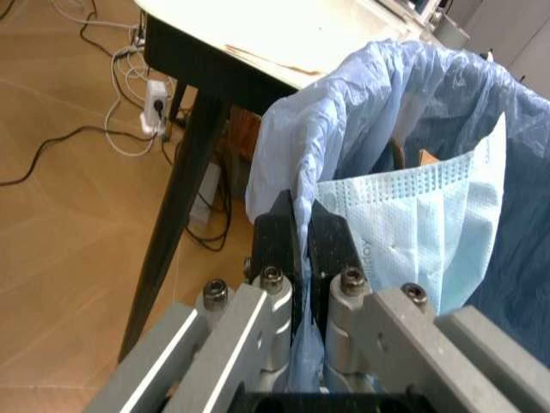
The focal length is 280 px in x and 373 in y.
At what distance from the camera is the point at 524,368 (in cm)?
6.2

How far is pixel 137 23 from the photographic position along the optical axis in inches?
59.12

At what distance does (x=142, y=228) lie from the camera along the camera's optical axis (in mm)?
956

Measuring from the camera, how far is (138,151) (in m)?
1.10

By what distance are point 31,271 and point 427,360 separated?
0.98m

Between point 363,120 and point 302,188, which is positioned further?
point 363,120

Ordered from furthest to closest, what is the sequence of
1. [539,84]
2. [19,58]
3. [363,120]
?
[539,84] → [19,58] → [363,120]

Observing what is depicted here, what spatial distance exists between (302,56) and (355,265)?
0.876 ft

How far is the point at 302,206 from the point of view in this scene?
121 mm

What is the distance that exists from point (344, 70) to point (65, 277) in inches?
35.67

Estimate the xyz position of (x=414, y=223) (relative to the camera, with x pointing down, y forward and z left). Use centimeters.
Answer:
(0.5, 15.8, -8.2)

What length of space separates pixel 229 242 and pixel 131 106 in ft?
2.07

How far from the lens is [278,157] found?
0.15 m

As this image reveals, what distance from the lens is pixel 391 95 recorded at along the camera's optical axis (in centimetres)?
18.5

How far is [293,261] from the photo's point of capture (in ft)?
0.33

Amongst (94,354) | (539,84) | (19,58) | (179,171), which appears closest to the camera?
(179,171)

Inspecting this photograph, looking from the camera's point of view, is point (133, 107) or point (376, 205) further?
point (133, 107)

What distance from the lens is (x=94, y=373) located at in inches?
27.66

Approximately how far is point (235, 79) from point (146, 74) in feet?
4.15

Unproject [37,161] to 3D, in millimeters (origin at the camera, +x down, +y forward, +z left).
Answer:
(-127, 903, 780)

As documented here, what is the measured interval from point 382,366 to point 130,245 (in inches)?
38.28

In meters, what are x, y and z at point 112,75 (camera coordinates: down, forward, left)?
(-0.464, 1.234, 0.726)

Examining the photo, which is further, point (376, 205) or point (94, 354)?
point (94, 354)
